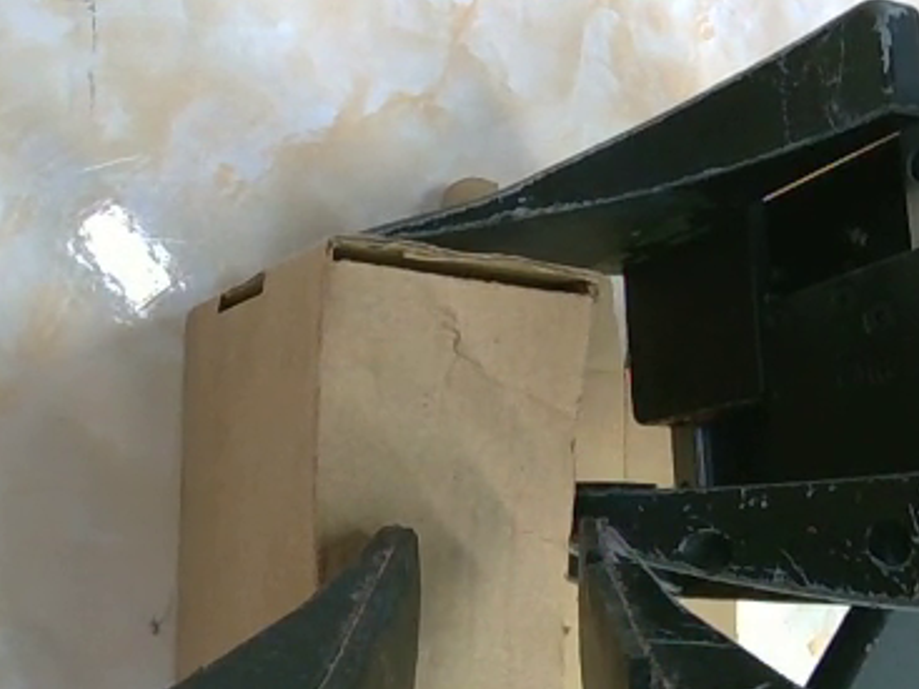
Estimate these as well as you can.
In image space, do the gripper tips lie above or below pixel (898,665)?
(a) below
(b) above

b

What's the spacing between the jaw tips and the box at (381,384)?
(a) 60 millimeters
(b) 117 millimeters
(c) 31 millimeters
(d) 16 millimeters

c

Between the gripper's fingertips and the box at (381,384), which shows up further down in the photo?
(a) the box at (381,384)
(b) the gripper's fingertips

b

